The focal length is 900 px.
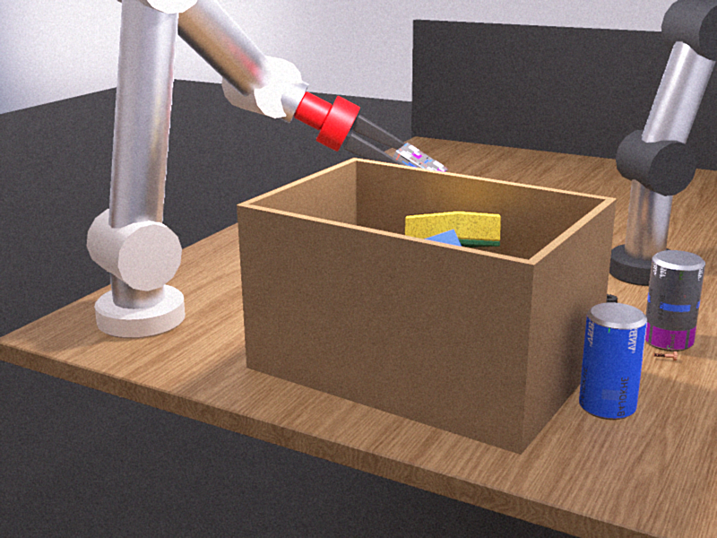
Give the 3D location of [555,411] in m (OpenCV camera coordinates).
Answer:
(0.229, 0.165, 1.049)

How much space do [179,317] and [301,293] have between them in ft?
0.93

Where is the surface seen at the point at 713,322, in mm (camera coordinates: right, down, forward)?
(505, 76, 1281)

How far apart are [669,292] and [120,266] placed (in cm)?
72.0

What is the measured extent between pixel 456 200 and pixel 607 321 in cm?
29.3

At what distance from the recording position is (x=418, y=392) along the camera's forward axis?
1.02 metres

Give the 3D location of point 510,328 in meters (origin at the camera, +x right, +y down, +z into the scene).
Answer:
(0.157, 0.062, 0.930)

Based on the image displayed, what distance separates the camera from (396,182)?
1.25 meters

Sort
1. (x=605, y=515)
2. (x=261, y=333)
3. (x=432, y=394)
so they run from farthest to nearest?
(x=261, y=333) > (x=432, y=394) > (x=605, y=515)

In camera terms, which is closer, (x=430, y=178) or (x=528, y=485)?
(x=528, y=485)

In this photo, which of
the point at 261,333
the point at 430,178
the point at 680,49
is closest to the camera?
the point at 261,333

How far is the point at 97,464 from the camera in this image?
2.12 m

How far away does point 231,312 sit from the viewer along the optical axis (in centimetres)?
132.6

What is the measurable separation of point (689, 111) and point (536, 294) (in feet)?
1.91

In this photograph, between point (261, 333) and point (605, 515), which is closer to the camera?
point (605, 515)

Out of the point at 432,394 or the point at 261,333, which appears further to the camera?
the point at 261,333

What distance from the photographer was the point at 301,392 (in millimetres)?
1104

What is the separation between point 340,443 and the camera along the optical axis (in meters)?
1.00

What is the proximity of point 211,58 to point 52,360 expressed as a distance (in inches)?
19.33

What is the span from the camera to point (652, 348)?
3.959 feet

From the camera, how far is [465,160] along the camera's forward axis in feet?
6.96

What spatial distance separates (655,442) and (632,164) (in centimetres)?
52.3

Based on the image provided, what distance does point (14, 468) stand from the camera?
6.923 ft
